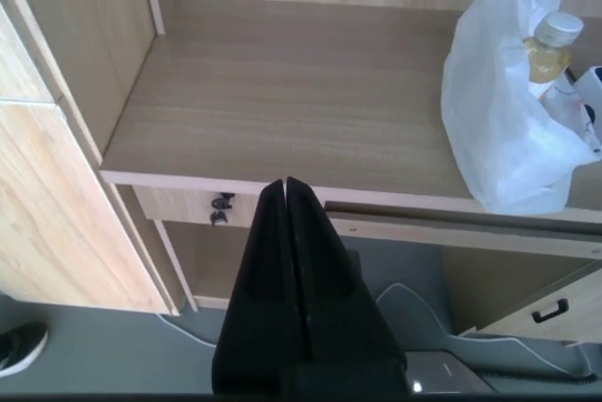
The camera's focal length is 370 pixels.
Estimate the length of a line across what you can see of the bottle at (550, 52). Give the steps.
Physical span ≈ 5.6 cm
Opposite edges: (532, 37), (568, 66)
Apparent span = √((568 − 532)² + (66 − 37)²) = 46 px
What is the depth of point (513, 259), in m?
0.869
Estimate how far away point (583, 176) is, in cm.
50.8
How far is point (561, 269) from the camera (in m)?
0.724
